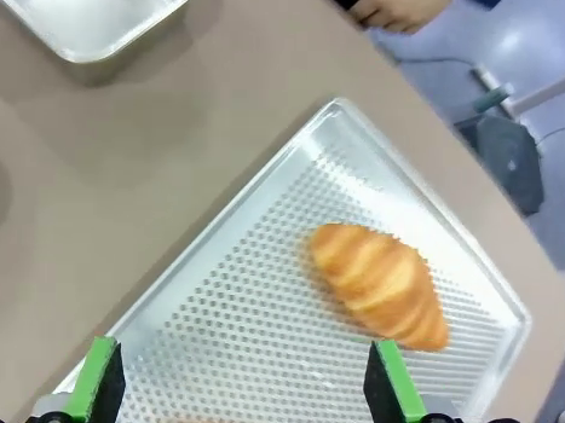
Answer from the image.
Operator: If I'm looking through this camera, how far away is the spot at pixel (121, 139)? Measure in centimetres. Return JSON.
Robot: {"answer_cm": 30.4}
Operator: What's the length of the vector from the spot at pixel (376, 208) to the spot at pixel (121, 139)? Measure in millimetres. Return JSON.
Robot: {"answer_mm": 211}
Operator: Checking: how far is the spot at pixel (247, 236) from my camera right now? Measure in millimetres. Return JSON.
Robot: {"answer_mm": 322}
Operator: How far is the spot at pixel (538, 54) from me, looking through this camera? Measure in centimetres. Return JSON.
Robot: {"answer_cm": 186.7}
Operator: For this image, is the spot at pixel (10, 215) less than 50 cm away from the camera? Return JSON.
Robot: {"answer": true}
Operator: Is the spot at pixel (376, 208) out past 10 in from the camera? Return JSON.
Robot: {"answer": true}
